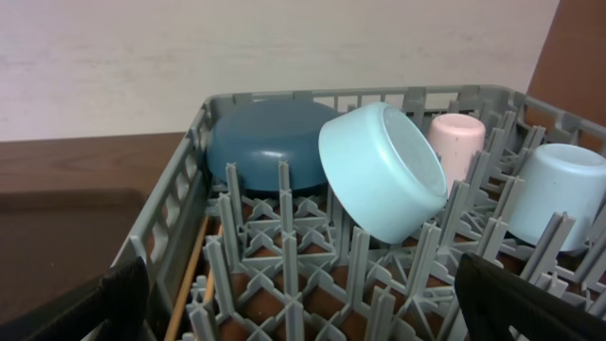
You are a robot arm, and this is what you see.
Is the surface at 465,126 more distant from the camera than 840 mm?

No.

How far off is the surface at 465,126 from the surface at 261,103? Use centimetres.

Roughly 25.5 cm.

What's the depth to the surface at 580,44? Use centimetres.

I'd say 52.1 cm.

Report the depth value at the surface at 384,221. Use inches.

It's 8.5 in away.

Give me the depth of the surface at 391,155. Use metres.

About 0.206 m from the camera.

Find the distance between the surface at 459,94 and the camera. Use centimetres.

I'd say 49.2 cm.

